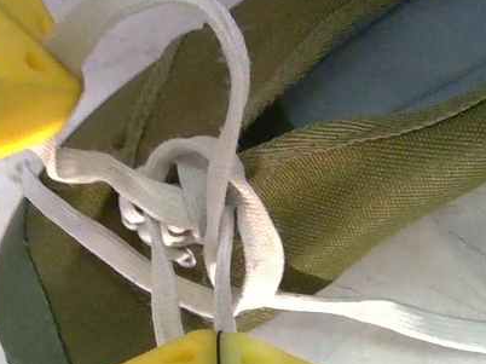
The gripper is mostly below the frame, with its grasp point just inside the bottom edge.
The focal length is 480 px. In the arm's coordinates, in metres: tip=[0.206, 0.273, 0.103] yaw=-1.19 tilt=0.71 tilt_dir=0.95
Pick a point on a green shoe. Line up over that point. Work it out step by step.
Green shoe: pixel (408, 126)
Where the gripper would land: (316, 303)
Gap right in the image: about 0.036 m
Gap up in the image: about 0.049 m
Image right, in the arm's axes = (cos(yaw), sin(yaw)) = (cos(-1.19), sin(-1.19)) = (0.372, -0.928)
Image up, in the arm's axes = (-sin(yaw), cos(yaw)) = (0.928, 0.372)
Move = gap right * image right + gap up * image up = 0.036 * (0.372, -0.928) + 0.049 * (0.928, 0.372) = (0.059, -0.015) m
New position = tip + move = (0.206, 0.273) + (0.059, -0.015) = (0.265, 0.258) m
Distance to move = sqrt(0.059^2 + (-0.015)^2) = 0.061 m
Lined up before moving (within 0.02 m)? 0.061 >= 0.02, so no
